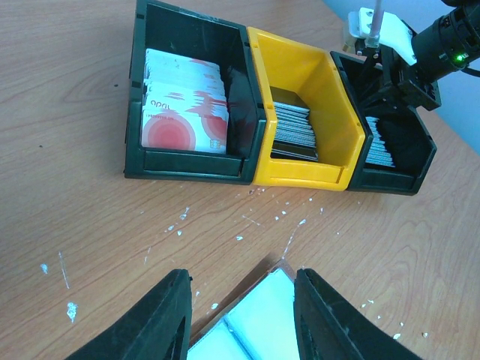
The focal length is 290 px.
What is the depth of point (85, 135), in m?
0.282
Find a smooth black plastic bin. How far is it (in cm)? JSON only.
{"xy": [177, 30], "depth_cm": 32.9}
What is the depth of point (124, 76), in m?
0.335
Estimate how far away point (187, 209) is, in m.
0.285
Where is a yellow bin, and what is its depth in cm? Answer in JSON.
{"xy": [302, 69], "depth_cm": 39.8}
